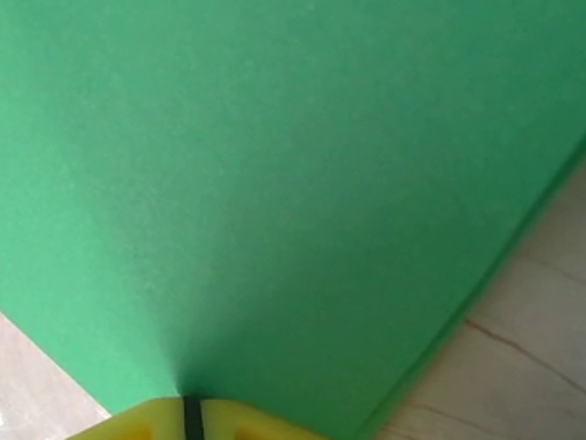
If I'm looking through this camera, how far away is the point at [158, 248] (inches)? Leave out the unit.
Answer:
3.2
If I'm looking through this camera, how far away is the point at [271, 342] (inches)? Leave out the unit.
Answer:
3.0
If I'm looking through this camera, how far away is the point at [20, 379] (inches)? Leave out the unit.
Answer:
5.0
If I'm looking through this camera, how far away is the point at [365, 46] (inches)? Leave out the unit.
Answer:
2.1
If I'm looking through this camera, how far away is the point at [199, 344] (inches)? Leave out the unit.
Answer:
3.4
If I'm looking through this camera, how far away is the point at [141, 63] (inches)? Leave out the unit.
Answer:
2.7
